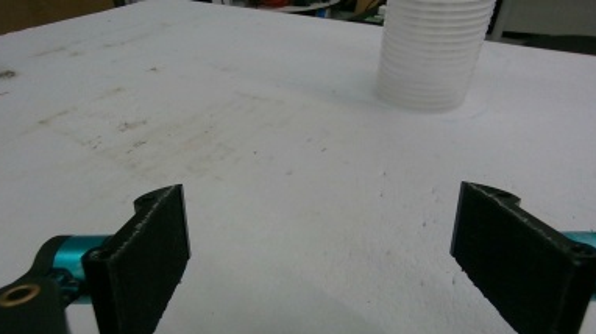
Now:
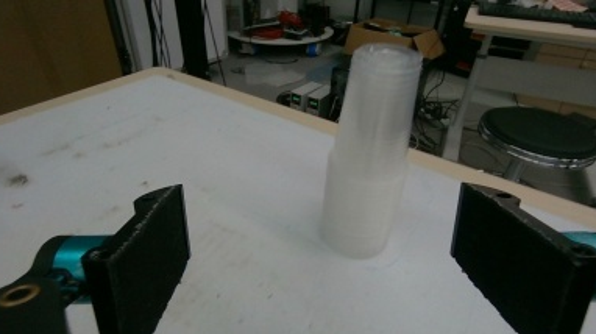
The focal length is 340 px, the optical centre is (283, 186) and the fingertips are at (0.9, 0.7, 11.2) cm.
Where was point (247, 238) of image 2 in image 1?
[284, 103]
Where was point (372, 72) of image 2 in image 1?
out of view
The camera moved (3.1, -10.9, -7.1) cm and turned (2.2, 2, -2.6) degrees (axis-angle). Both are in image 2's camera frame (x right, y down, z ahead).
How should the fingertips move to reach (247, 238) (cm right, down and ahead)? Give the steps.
Same point in image 1: (284, 103)
Lens distortion: small
Corrected for the turn = (284, 103) rotated by (-2.2, -2, 2.6) degrees = (276, 117)
Parallax in y = 117 - 238 = -121 px
Pixels from centre = 117 - 186 = -69 px
Depth = (focal length * move down - pixels from centre * move ahead) / parallax = (340 * (-10.9) - (-69) * (-7.1)) / (-121) = (-3706 - 489.9) / (-121) = -4195.9 / (-121) = 34.7 cm
Right of the camera = (x - centre x) * depth / focal length = (247 - 283) * 34.7 / 340 = -3.7 cm
Down from the camera = (y - centre y) * depth / focal length = (238 - 186) * 34.7 / 340 = 5.3 cm
From the fingertips = (right, down, depth) - fingertips = (-3.7, 5.3, 34.7) - (0.9, 0.7, 11.2) = (-4.6, 4.6, 23.5) cm
Between the fingers? no
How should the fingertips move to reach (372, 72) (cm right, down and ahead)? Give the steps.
Same point in image 1: out of view, so can't triangulate
Depth ~ 23.6 cm
Right of the camera = (x - centre x) * depth / focal length = (372 - 283) * 23.6 / 340 = 6.2 cm
Down from the camera = (y - centre y) * depth / focal length = (72 - 186) * 23.6 / 340 = -7.9 cm
From the fingertips = (right, down, depth) - fingertips = (6.2, -7.9, 23.6) - (0.9, 0.7, 11.2) = (5.3, -8.6, 12.4) cm
Between the fingers? no
